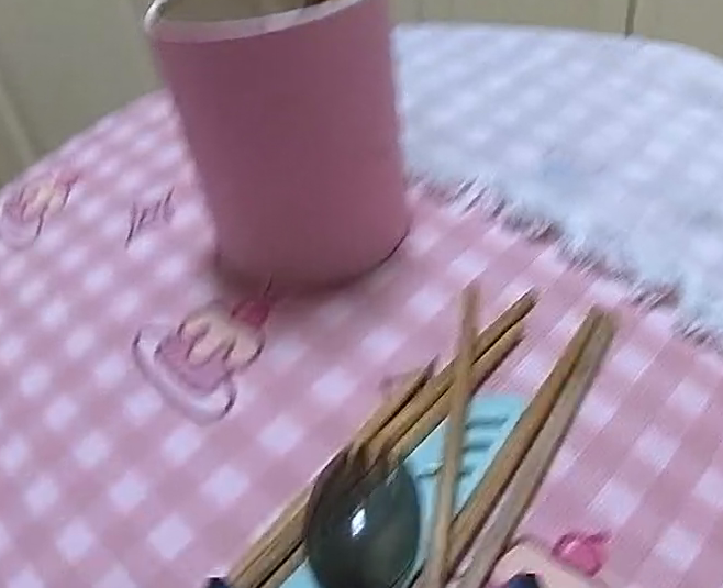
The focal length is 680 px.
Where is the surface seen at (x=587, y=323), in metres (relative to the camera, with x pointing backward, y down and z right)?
(-0.230, 0.009, 0.079)

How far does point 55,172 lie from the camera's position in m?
0.348

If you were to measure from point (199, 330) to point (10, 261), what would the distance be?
123 mm

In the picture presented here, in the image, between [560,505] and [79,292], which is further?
[79,292]

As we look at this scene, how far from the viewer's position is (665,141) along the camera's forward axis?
30.5 centimetres

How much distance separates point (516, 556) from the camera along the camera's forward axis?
0.179 metres

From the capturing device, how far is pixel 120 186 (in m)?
0.325

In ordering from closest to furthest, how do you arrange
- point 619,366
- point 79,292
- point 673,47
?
point 619,366 < point 79,292 < point 673,47

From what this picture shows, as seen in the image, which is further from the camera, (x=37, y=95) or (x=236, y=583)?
(x=37, y=95)

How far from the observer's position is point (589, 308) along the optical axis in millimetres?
239

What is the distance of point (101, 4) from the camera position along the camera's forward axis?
105.2 cm

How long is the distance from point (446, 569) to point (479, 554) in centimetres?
1.0

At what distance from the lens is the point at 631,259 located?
245 mm

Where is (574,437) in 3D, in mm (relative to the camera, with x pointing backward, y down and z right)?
(-204, 44, 67)

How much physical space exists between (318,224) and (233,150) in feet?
0.136

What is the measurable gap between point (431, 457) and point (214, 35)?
0.142 meters

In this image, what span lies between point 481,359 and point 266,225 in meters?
0.089

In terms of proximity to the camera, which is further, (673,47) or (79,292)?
(673,47)

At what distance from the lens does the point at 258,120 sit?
207 mm

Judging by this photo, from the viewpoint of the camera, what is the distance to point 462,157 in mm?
303

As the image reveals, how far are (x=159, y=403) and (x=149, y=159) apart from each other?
0.518 ft

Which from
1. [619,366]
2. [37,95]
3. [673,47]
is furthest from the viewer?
[37,95]

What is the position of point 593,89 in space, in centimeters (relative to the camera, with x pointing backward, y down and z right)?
(-34.1, -11.4, 12.2)
